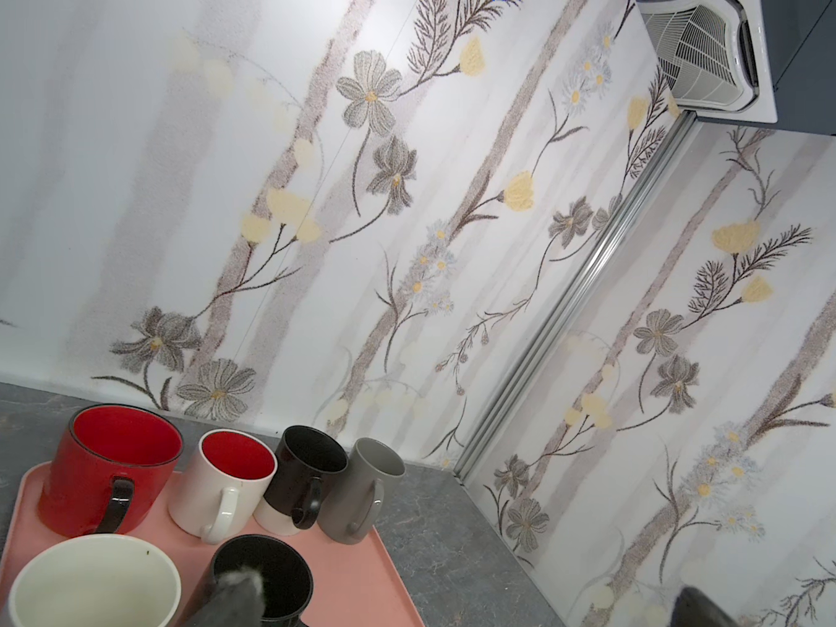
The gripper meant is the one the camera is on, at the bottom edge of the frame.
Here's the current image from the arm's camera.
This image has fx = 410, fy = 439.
Q: hmm, the white mug located at (225,480)... left of my hand or right?
A: left
Q: Is the black mug located at (311,477) beyond where the jaws end up after a 20 cm advance along their pointing direction? Answer yes or no.
A: yes
Q: Question for the scene: gripper goes 40 cm ahead in its facing direction — is the white mug located at (225,480) still beyond it? Answer yes or no.
A: no
